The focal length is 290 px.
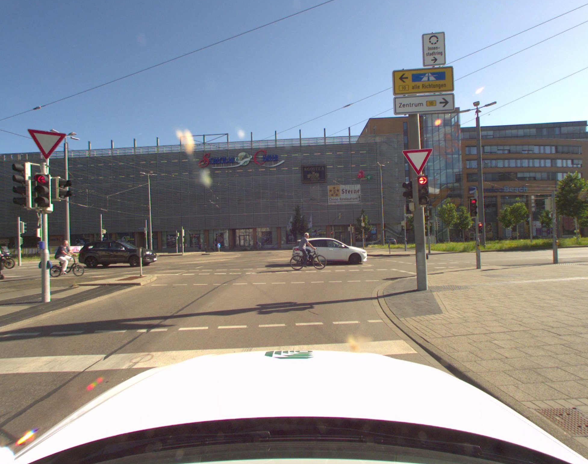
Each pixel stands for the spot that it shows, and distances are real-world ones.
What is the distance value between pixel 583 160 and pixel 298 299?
317ft

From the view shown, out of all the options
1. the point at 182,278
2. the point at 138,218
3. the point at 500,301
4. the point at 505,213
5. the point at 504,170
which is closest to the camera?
the point at 500,301

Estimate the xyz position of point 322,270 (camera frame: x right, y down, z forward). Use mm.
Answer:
(1296, 1811, 13687)

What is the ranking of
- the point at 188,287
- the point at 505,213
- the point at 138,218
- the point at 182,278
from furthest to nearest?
the point at 138,218, the point at 505,213, the point at 182,278, the point at 188,287

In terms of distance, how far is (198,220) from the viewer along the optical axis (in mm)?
63581

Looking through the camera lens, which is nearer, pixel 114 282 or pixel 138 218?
pixel 114 282

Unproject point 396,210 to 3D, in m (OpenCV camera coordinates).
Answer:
(22.17, -4.56, 64.72)

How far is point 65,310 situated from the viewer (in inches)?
249

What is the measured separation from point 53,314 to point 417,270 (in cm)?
1294

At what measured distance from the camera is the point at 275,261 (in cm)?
1913

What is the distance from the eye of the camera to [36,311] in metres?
6.21

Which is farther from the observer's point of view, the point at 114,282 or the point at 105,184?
the point at 105,184

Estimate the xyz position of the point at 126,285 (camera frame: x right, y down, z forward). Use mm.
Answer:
(-5778, 1806, 9795)

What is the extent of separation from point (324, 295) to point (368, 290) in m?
1.66

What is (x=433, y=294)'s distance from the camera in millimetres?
7480

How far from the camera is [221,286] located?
9.65 metres

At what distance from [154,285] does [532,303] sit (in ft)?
34.0

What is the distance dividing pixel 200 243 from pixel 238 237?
12.0 meters

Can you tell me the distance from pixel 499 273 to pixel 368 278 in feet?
15.8

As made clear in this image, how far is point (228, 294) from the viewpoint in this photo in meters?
8.07

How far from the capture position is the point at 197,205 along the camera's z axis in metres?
63.9

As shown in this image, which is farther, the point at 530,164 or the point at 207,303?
the point at 530,164

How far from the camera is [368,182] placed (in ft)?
206
